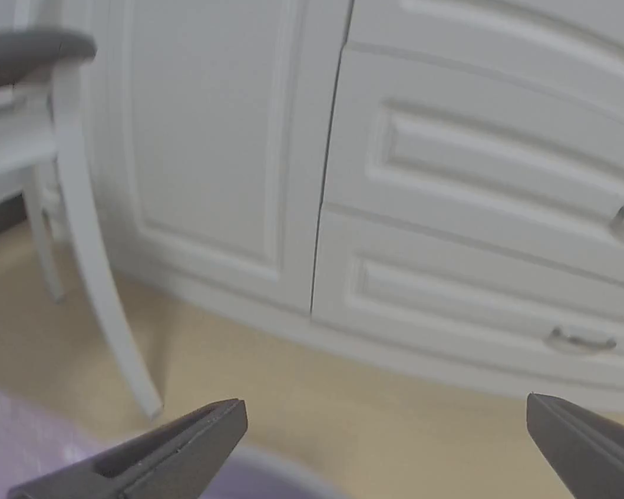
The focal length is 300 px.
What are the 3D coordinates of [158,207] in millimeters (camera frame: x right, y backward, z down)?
(-258, -494, -68)

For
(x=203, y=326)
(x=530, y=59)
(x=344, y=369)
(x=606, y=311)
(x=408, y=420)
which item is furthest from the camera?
(x=203, y=326)

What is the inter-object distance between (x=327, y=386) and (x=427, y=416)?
0.159m

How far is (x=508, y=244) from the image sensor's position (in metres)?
0.302

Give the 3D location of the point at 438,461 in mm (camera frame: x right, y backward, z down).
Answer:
(157, -336, 290)

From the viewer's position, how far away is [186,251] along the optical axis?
0.509m

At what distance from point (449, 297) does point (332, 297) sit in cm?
16.5

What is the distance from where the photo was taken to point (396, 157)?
31.3 cm

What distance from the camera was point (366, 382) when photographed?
0.457 meters

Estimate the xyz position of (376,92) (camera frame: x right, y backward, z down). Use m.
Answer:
(0.062, -0.290, -0.164)

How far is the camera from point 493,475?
30.6 cm

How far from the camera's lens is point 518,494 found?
10.77 inches

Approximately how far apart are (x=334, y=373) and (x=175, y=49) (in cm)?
52.3

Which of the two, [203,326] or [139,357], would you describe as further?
[203,326]

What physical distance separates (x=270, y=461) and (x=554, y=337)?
1.313ft

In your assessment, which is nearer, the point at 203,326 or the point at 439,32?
the point at 439,32

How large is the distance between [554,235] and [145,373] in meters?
0.522

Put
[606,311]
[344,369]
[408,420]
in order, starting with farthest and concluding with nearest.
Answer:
[344,369]
[408,420]
[606,311]

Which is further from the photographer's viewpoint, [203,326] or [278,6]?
[203,326]

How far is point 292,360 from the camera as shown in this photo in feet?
1.616

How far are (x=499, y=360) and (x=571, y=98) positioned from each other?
362 millimetres

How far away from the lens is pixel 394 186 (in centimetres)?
32.8

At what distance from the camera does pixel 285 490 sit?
14.0 cm
